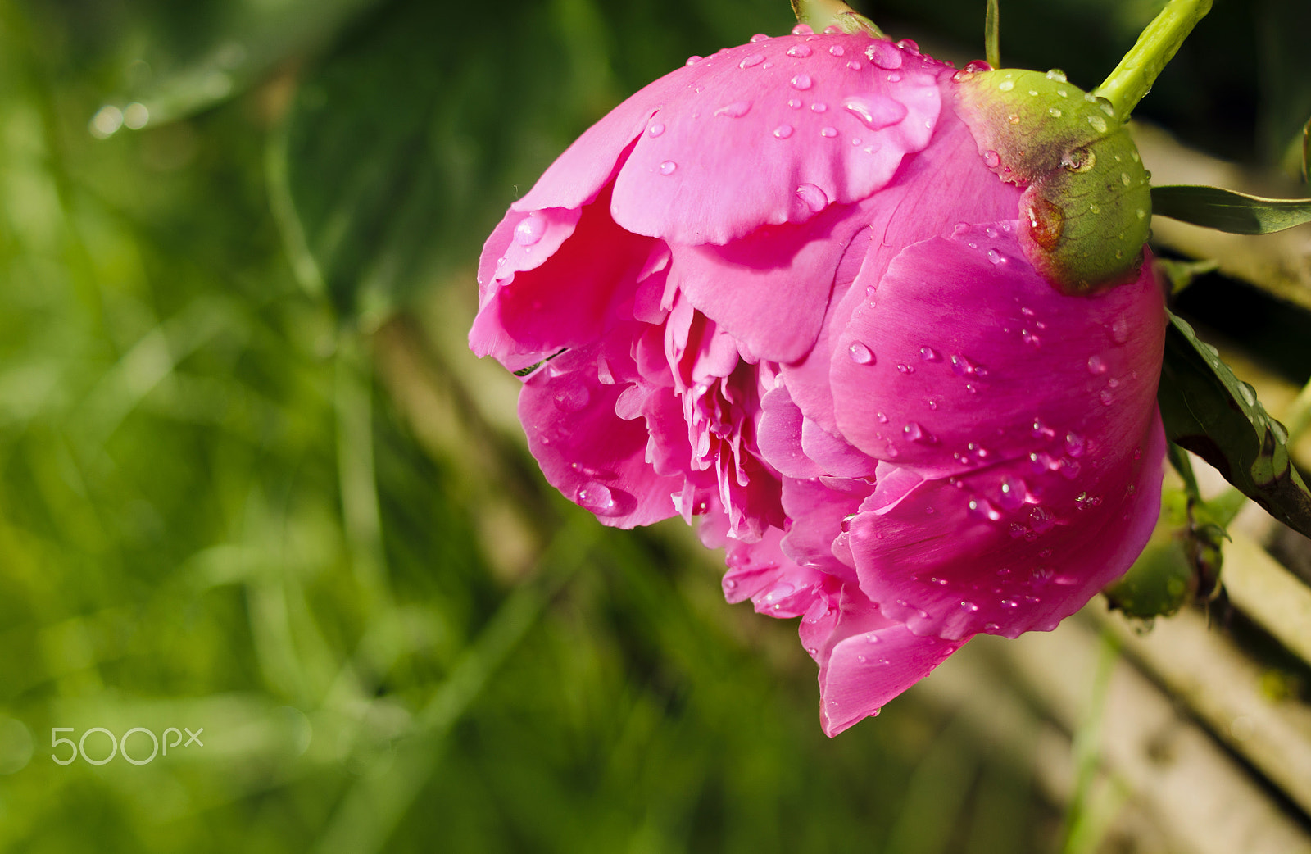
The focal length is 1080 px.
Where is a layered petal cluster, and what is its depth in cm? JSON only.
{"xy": [832, 357], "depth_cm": 11.1}
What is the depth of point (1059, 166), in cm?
11.3
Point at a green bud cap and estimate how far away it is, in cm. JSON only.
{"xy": [1063, 174], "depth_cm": 11.3}
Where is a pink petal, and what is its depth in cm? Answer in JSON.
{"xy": [773, 138], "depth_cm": 11.5}
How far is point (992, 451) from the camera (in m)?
0.11
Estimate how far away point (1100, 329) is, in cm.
11.0
